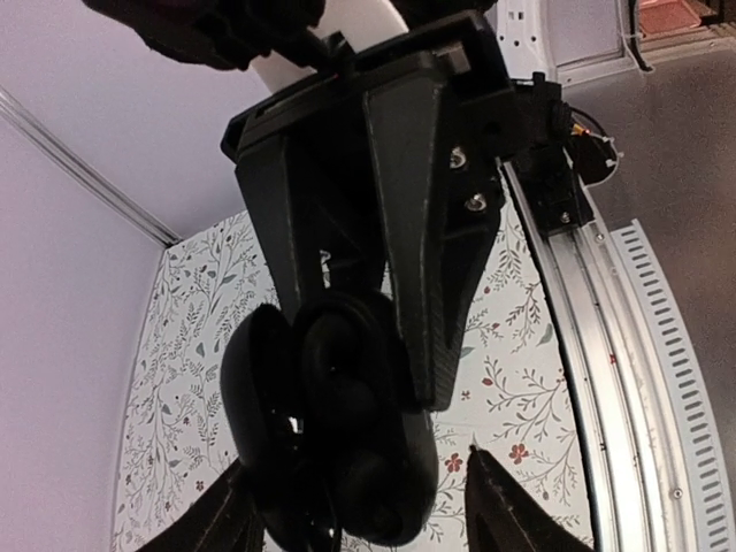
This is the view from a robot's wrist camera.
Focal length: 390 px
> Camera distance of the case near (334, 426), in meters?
0.077 meters
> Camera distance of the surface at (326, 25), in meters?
0.103 meters
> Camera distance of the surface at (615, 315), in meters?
0.334 meters
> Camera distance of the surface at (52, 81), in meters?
0.492 meters
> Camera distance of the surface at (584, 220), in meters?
0.393 meters
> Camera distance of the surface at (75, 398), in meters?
0.537 meters
